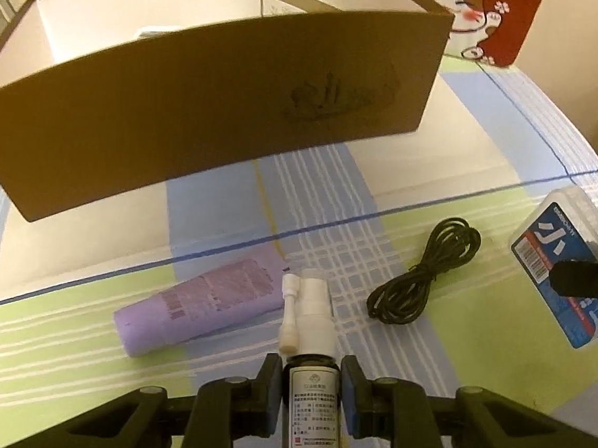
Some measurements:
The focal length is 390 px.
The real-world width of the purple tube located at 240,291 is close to 3.2 centimetres.
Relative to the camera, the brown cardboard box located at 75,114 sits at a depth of 19.2 centimetres.
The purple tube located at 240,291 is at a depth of 21.9 centimetres.
